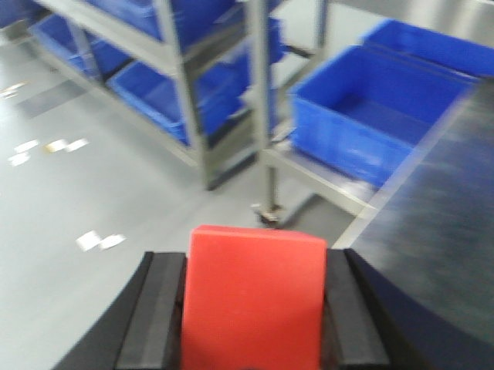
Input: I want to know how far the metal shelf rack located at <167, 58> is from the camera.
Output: About 42.7in.
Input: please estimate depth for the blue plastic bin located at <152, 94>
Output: About 62.8in.
